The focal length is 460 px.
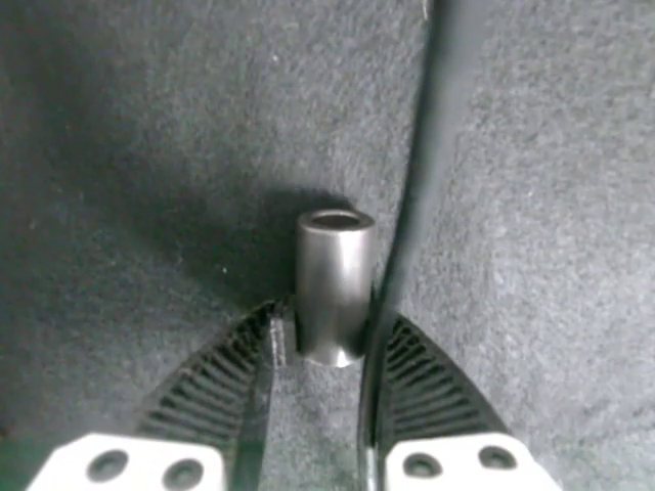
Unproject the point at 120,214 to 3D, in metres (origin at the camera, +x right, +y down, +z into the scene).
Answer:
(-0.082, -0.012, 0.172)

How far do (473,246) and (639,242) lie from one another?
0.199ft

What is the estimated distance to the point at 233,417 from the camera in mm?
89

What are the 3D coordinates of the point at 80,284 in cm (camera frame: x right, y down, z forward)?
(-10.1, 1.5, 17.9)

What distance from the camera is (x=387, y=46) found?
0.511 feet

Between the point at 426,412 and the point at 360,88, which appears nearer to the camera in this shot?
the point at 426,412

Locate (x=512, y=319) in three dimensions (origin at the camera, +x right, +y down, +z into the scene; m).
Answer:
(0.066, 0.029, 0.178)

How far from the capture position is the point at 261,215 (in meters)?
0.170

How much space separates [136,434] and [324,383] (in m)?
0.109

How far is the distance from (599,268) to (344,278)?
107 mm

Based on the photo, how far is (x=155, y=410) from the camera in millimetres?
87

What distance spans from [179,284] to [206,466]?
0.113 metres

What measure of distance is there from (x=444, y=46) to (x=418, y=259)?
75 mm

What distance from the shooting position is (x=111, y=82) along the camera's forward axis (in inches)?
6.30

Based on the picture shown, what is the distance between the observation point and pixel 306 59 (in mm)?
157

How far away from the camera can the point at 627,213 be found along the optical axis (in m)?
0.168

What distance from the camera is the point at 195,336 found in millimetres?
182

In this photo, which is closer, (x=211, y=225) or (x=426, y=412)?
(x=426, y=412)

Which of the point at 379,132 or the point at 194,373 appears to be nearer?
the point at 194,373

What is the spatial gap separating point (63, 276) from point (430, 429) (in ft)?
0.512

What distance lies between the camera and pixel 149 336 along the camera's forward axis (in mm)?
184
